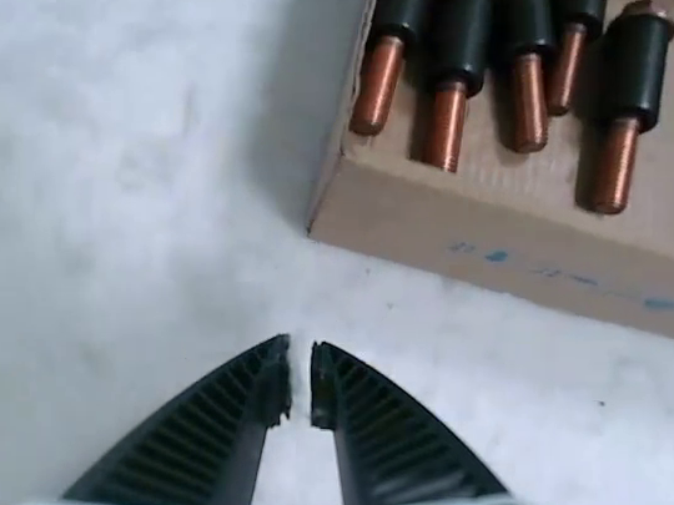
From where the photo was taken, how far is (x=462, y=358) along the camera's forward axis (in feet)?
0.557

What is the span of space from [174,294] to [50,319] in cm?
3.2

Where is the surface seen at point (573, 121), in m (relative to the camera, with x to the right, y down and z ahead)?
(0.084, -0.047, 0.204)

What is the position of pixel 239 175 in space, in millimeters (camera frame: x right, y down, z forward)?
(-30, -23, 171)

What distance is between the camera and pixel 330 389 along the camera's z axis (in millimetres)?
119

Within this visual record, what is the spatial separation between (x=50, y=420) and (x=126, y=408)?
0.74 inches

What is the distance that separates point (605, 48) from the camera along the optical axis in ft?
0.691

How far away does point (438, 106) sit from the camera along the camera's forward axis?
0.611 ft

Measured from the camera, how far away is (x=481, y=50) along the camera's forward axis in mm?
188

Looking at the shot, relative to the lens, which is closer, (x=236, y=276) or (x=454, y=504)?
(x=454, y=504)

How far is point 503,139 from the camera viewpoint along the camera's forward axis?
0.197 meters

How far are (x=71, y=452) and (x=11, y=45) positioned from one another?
121 millimetres

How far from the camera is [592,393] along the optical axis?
0.173 metres

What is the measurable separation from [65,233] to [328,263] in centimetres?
7.5

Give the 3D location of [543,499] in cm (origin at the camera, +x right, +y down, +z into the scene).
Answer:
(5.8, 6.9, 15.8)

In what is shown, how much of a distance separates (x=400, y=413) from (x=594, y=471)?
0.295 feet

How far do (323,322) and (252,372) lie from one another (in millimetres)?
44

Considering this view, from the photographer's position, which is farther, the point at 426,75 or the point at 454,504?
the point at 426,75

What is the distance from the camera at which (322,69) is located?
18.6cm

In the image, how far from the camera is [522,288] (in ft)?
0.563
